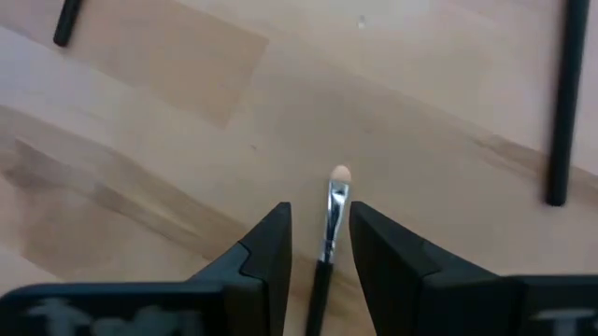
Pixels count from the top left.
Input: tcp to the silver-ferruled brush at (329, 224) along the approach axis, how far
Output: 1.0 centimeters.
